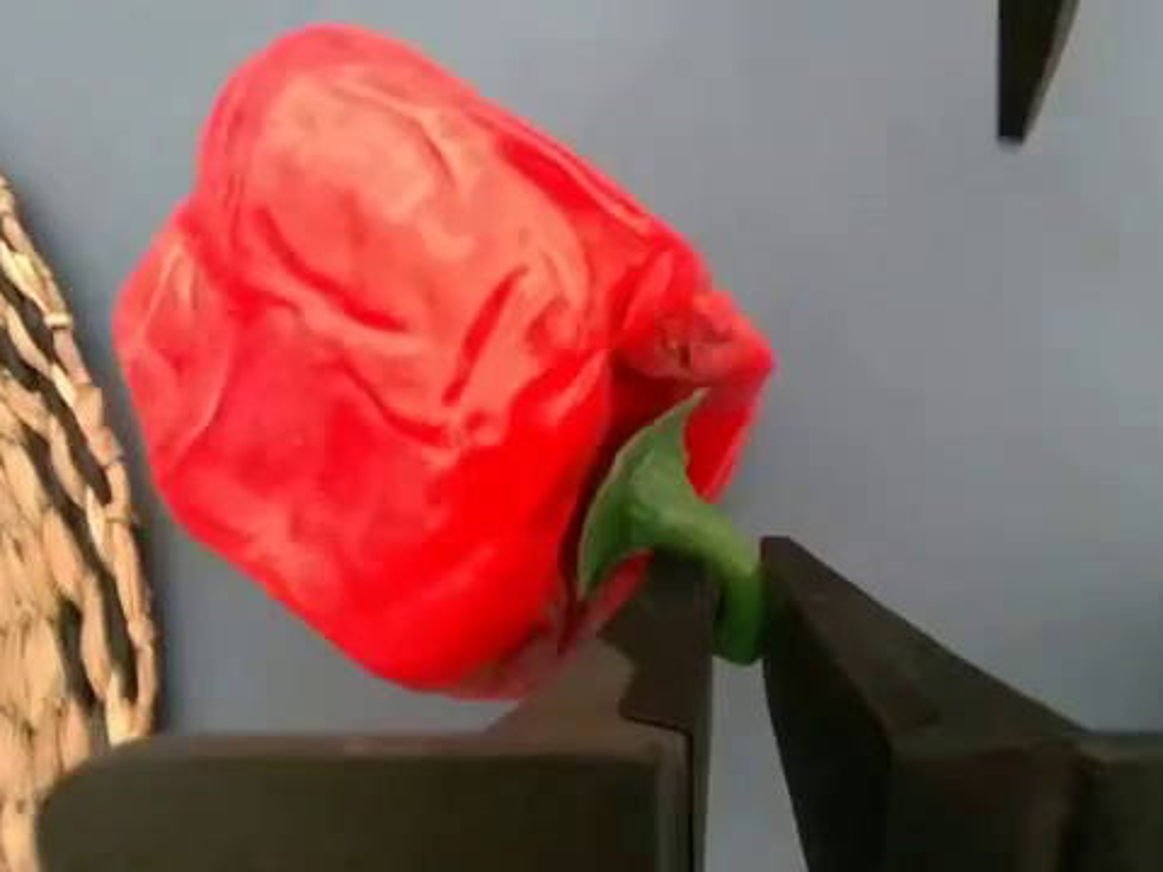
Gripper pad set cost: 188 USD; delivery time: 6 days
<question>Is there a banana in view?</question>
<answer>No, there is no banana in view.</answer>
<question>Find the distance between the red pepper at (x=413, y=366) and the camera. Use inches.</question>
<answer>3.4</answer>
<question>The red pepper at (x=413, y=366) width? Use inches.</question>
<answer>3.4</answer>
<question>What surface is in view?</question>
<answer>A plain grey-blue surface</answer>
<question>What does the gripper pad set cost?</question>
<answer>188 USD</answer>
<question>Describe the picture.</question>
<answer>Dark gripper jaws hold the green stem of a wrinkled red pepper above a grey-blue surface, with a woven straw-coloured item at the left edge.</answer>
